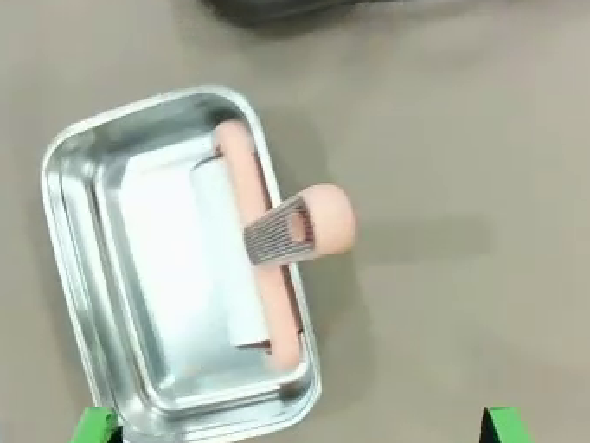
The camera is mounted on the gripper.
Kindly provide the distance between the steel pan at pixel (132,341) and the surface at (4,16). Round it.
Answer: roughly 25 cm
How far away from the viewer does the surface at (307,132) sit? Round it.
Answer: roughly 37 cm
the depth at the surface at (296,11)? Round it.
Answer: roughly 35 cm
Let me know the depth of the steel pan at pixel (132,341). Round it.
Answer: roughly 37 cm
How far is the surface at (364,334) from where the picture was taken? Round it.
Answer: roughly 36 cm
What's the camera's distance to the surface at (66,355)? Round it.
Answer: roughly 39 cm
